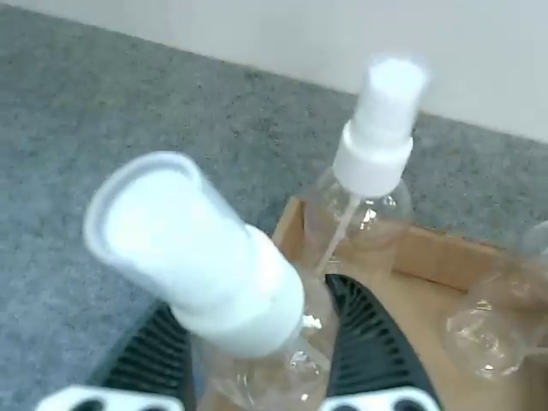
(1) Guess how far the spot at pixel (223, 169) is from the lens.
Solution: Roughly 271 millimetres
(2) I'm checking: the spot at pixel (527, 364) further than 400 millimetres from the camera?
Solution: No
(3) What's the z-distance of the spot at pixel (265, 363) from the camera?
Solution: Roughly 101 millimetres
(4) Estimate the real-world distance between the spot at pixel (509, 102) and the spot at pixel (9, 219).
Solution: Roughly 350 millimetres
(5) Estimate the depth separation of the spot at pixel (524, 199) relative to the spot at pixel (383, 84).
Solution: Roughly 147 millimetres
(6) How far away from the viewer does the spot at pixel (9, 219) sit?
Solution: Roughly 250 millimetres
